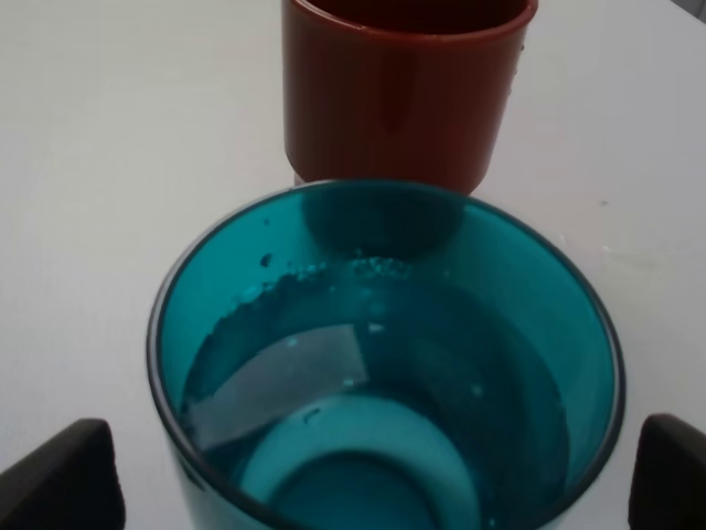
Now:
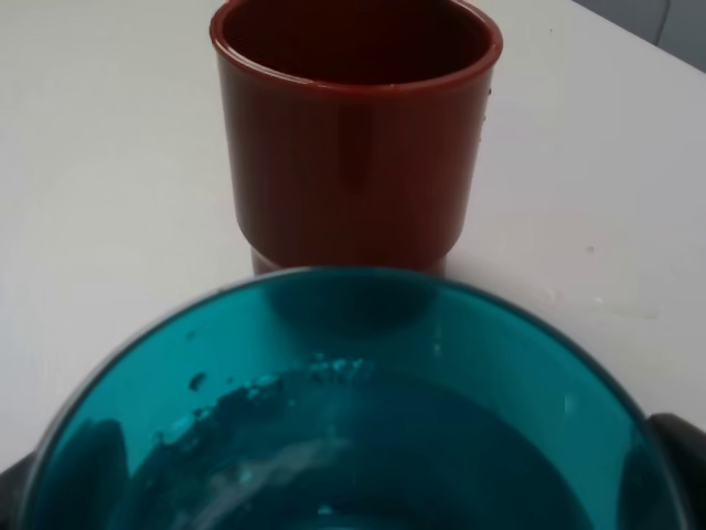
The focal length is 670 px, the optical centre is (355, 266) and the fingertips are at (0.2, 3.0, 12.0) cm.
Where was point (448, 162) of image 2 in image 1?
[479, 109]
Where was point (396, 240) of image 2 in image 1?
[426, 175]
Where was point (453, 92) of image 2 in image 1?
[489, 45]
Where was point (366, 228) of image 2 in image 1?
[400, 162]
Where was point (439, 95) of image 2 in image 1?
[476, 47]
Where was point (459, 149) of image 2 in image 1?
[490, 98]
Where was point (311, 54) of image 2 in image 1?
out of view
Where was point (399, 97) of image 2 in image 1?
[440, 47]
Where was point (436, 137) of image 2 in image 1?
[470, 85]
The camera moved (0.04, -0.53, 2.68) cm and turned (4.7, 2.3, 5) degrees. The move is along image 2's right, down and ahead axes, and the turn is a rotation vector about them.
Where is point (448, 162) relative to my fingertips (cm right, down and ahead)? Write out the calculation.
Match in image 1: (479, 109)
Lens distortion: small, but the point shifts too little to triangulate reliably
Depth ≈ 19.0 cm
Right of the camera = (x − centre x) × depth ÷ focal length = (448 − 355) × 19.0 ÷ 670 = 2.6 cm
Down from the camera = (y − centre y) × depth ÷ focal length = (162 − 266) × 19.0 ÷ 670 = -2.9 cm
From the fingertips = (right, down, depth) − fingertips = (2.6, -2.9, 19.0) − (0.2, 3.0, 12.0) = (2.4, -5.9, 7.0) cm
Would closing now pinch that exact spot? no
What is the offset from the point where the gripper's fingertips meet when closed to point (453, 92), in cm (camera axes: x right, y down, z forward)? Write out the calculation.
Match in image 1: (489, 45)
Lens distortion: small, but the point shifts too little to triangulate reliably
Depth ≈ 17.3 cm
Right of the camera = (x − centre x) × depth ÷ focal length = (453 − 355) × 17.3 ÷ 670 = 2.5 cm
Down from the camera = (y − centre y) × depth ÷ focal length = (92 − 266) × 17.3 ÷ 670 = -4.5 cm
From the fingertips = (right, down, depth) − fingertips = (2.5, -4.5, 17.3) − (0.2, 3.0, 12.0) = (2.3, -7.5, 5.3) cm
Would closing now pinch that exact spot? no
